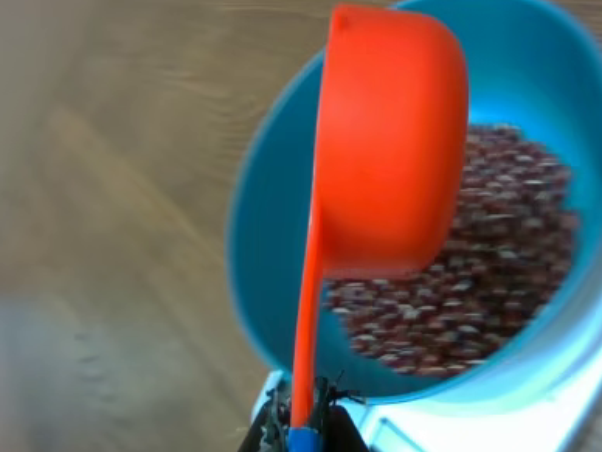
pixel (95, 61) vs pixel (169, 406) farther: pixel (95, 61)
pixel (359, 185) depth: 98 millimetres
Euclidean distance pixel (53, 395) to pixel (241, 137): 319 millimetres
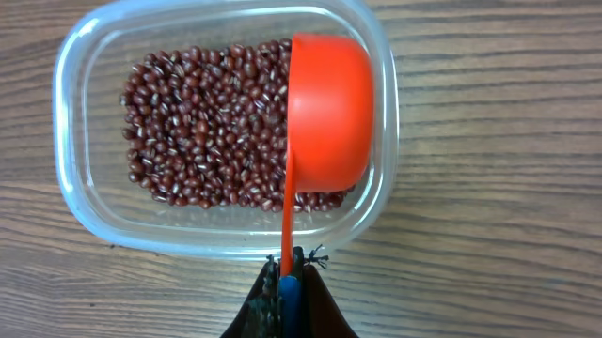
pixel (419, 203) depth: 185 millimetres
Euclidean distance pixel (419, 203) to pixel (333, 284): 75 millimetres
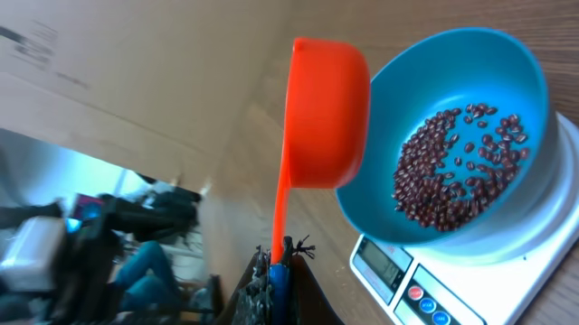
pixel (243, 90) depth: 952 millimetres
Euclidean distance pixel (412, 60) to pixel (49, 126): 950 millimetres
